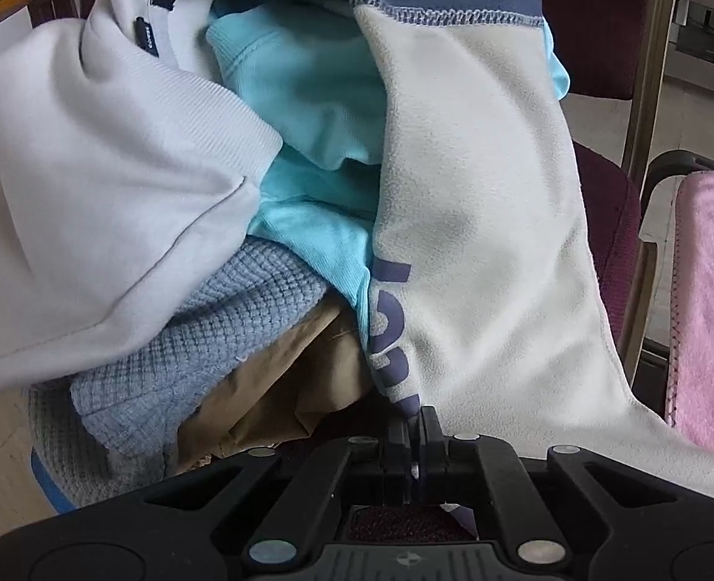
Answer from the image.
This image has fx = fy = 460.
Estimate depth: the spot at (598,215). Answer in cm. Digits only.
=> 31.3
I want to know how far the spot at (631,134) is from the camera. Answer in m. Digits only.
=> 0.343
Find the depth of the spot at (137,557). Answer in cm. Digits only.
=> 5.5
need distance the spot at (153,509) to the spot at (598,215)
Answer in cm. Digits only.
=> 34.2
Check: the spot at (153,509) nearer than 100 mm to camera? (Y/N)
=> Y
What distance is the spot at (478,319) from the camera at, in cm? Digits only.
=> 15.9
